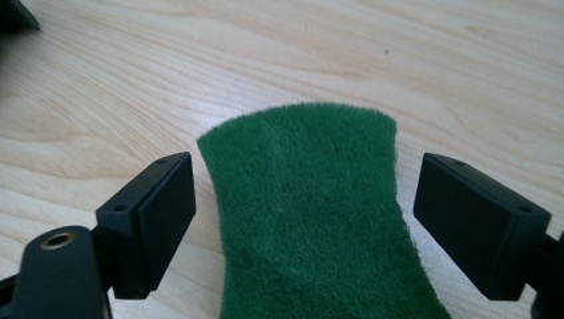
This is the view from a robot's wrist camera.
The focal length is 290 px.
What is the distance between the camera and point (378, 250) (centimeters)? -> 8.9 cm
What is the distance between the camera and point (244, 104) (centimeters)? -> 15.1 cm
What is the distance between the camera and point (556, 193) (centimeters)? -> 12.7 cm
